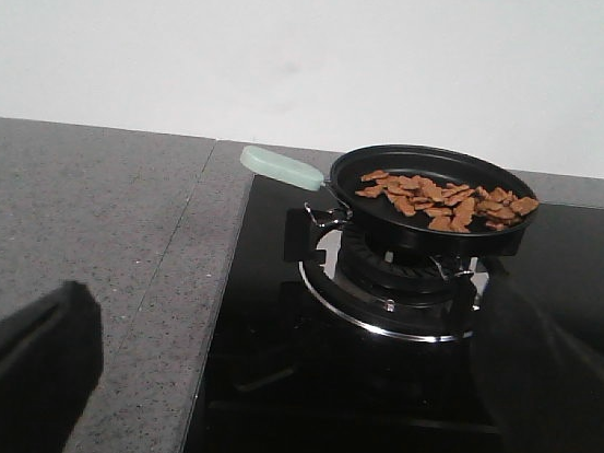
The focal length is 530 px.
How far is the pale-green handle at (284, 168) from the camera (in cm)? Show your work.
Actual span ≈ 6.3 cm
Edge pixels: (242, 155), (324, 182)
Span in the image = √((324 − 242)² + (182 − 155)²) = 86 px
Distance = focal length × actual span / span in the image = 530 × 6.3 / 86 = 38.8 cm
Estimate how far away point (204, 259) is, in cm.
47.0
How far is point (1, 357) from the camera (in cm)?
7.0
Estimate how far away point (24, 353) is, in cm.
7.4
